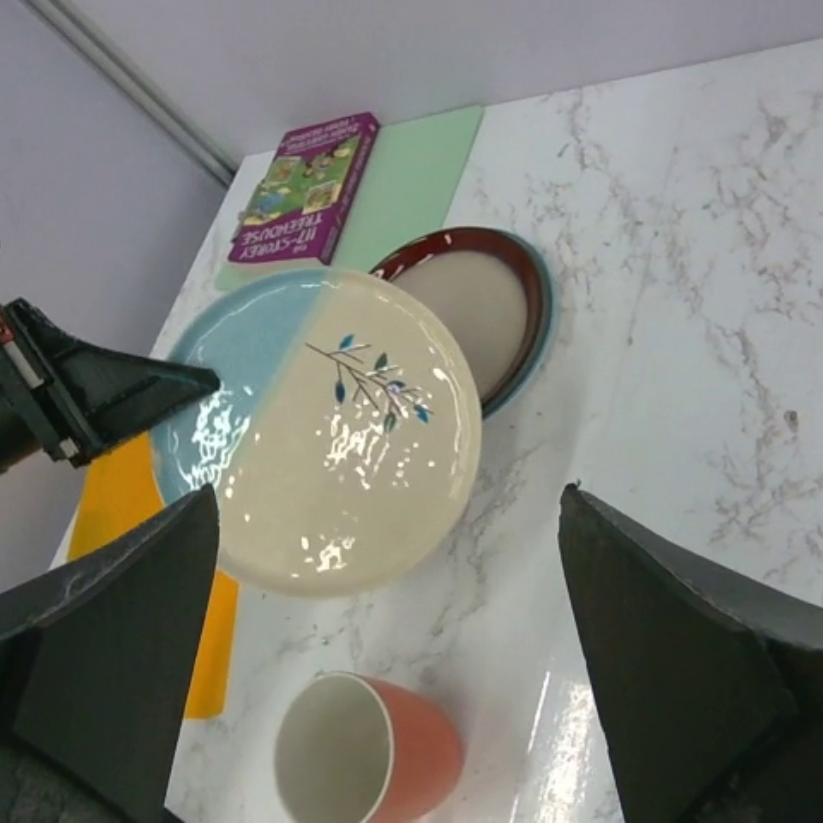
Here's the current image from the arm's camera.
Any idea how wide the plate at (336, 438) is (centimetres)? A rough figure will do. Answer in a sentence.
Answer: The real width of the plate at (336, 438) is roughly 18 centimetres.
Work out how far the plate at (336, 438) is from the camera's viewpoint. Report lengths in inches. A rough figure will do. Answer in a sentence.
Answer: The camera is separated from the plate at (336, 438) by 17 inches.
